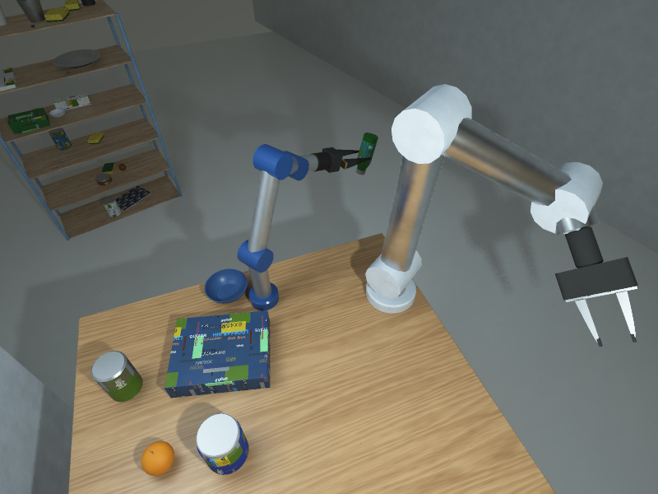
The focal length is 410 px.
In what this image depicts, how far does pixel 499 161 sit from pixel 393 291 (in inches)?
16.43

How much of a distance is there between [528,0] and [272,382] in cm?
252.1

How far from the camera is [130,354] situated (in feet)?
3.386

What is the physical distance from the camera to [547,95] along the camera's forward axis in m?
2.459

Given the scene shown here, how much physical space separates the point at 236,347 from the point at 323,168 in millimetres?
531

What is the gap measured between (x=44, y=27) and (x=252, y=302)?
171.4 cm

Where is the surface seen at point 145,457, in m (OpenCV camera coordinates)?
(-0.363, 0.417, 0.812)

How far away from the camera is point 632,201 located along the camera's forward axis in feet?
7.581

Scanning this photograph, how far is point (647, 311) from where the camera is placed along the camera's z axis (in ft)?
6.726

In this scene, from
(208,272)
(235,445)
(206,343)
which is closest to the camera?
(235,445)

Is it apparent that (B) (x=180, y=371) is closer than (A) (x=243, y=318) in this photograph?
Yes

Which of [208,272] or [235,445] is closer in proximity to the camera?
[235,445]

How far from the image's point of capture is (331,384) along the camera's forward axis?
968 mm

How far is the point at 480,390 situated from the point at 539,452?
36.71 inches

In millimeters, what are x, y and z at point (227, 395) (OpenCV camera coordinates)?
(-237, 346, 954)

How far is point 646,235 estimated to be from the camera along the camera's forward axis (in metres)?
2.325

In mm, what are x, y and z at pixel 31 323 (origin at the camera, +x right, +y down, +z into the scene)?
(-1498, 383, 2062)

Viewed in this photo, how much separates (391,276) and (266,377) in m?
0.378

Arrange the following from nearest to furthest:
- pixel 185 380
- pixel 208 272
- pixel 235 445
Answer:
pixel 235 445 → pixel 185 380 → pixel 208 272

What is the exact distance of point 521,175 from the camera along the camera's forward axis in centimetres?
76.9

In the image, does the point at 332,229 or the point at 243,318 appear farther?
the point at 332,229

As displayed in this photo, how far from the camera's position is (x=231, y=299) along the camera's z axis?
1.141 metres

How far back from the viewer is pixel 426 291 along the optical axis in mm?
2162
